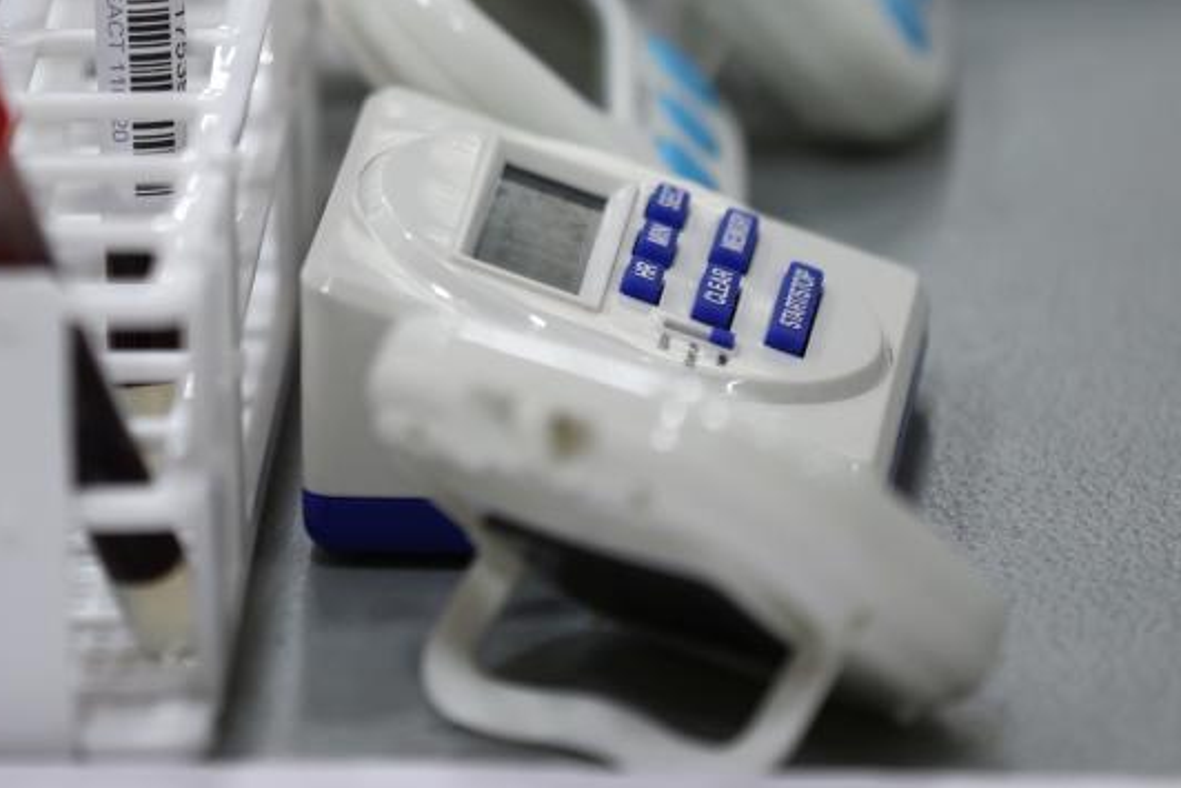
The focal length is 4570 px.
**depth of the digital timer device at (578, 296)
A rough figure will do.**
The digital timer device at (578, 296) sits about 63 centimeters away.

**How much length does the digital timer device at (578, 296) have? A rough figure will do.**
9 centimeters, roughly.

